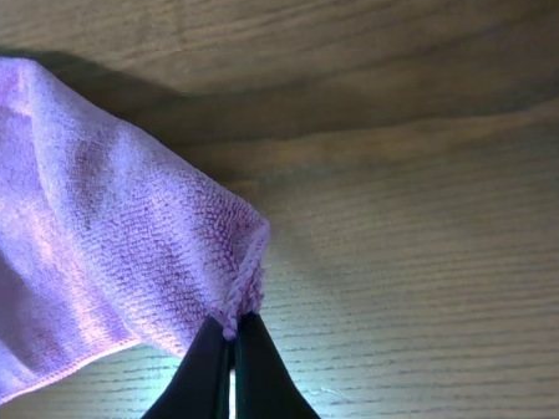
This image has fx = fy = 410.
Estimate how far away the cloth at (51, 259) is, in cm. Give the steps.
Physical size ~ 17.0 cm
Opposite edges: (51, 75), (51, 382)
Size in the image = 382 - 75 = 307 px
Depth = focal length * physical size / size in the image = 410 * 17.0 / 307 = 22.7 cm
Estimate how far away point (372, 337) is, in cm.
18.9
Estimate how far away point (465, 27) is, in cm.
18.7
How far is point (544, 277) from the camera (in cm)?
17.3
